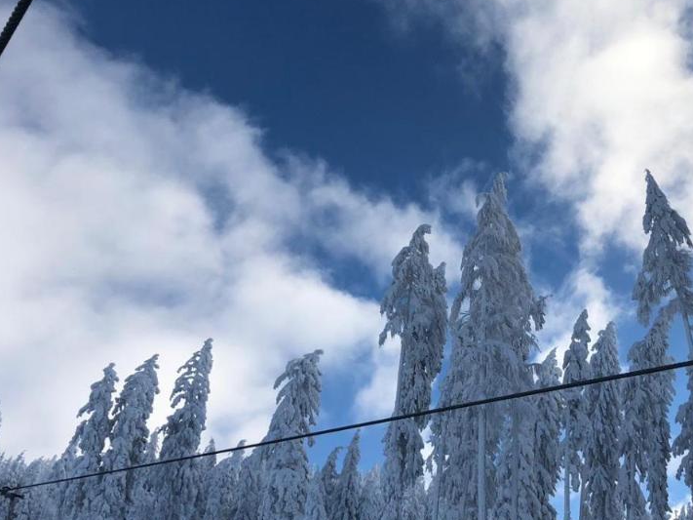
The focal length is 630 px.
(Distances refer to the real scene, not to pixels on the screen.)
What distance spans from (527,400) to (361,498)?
2380 centimetres

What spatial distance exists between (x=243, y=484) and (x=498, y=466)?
2444cm

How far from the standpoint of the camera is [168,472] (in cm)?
4442

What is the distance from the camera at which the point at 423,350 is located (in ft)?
108

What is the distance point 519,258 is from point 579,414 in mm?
10025

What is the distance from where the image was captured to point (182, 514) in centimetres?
4439

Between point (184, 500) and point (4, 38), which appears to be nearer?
point (4, 38)

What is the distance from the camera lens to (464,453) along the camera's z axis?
31.3m

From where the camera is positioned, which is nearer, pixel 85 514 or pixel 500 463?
pixel 500 463

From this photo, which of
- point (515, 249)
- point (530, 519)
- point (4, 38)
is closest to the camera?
point (4, 38)

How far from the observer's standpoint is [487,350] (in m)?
27.0

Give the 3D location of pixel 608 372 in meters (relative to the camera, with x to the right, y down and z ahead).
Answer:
(15.27, 6.45, 34.23)

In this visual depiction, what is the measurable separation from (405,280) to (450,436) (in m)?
8.73

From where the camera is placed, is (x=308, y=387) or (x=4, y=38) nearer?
(x=4, y=38)

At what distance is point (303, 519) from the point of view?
91.4ft

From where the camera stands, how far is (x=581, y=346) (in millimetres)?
34398

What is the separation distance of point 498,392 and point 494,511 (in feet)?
48.9

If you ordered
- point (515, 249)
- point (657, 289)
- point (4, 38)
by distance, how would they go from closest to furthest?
point (4, 38) < point (657, 289) < point (515, 249)

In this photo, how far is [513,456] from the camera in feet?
92.8

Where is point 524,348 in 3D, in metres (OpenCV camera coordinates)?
(8.82, 4.33, 29.69)

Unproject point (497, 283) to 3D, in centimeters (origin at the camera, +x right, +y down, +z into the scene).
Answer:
(705, 106, 2839)

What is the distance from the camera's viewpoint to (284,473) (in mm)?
28812

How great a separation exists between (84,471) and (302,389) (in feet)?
61.9
